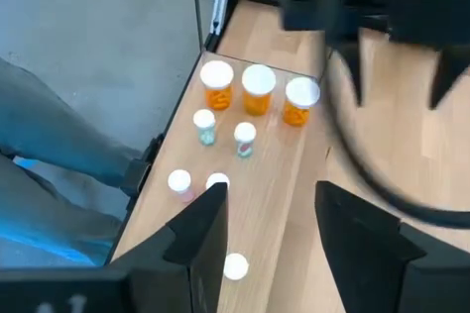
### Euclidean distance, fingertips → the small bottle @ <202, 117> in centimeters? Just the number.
31.6

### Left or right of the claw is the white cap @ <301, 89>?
right

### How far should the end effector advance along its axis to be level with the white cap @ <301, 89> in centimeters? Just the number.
33.2

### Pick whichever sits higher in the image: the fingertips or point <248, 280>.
the fingertips

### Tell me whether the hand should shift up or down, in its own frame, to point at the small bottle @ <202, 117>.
down

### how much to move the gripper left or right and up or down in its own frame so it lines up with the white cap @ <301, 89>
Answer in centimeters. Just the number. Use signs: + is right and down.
6.2, 3.1

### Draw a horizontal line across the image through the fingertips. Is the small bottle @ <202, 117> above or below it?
above

